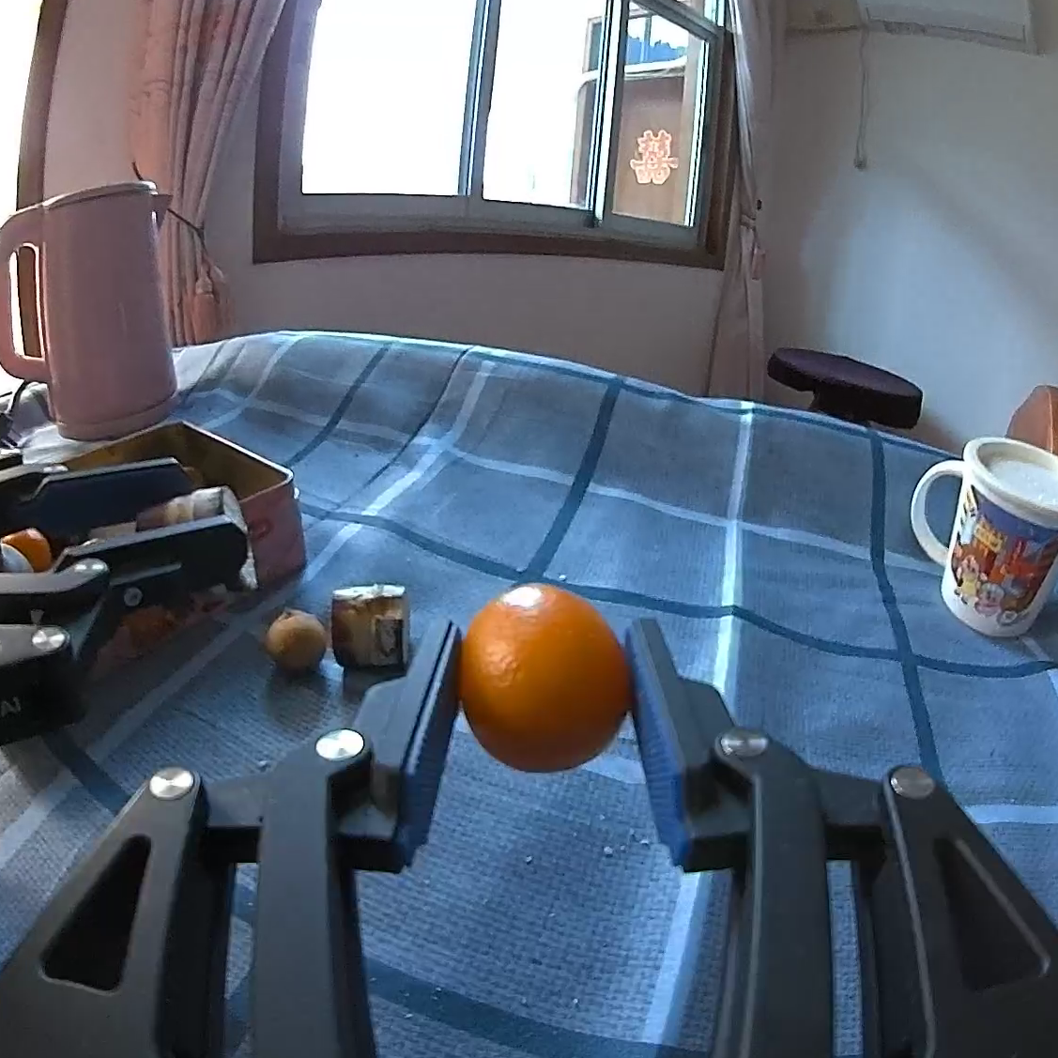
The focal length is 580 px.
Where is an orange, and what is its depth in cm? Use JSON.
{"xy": [544, 675], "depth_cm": 10.1}
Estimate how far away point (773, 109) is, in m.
1.97
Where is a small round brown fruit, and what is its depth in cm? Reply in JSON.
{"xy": [293, 641], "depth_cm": 20.7}
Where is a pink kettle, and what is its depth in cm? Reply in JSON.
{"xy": [105, 365], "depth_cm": 39.6}
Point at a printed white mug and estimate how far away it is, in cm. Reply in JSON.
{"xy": [1023, 513], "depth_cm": 22.3}
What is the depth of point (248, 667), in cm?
20.9
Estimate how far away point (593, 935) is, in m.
0.13
